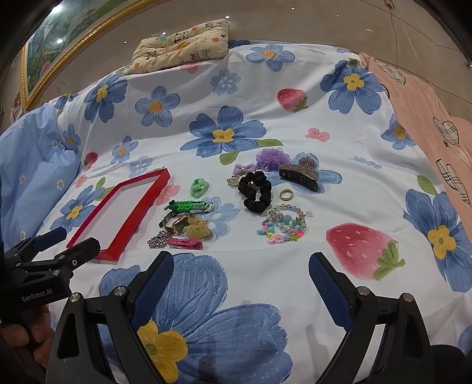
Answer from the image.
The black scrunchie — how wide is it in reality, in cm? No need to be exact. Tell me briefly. Edge to edge, the black scrunchie spans 5cm.
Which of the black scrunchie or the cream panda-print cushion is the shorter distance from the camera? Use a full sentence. Comparing how far the black scrunchie and the cream panda-print cushion are from the camera, the nearer is the black scrunchie.
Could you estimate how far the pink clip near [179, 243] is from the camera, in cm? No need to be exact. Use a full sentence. Looking through the camera, the pink clip near [179, 243] is about 27cm away.
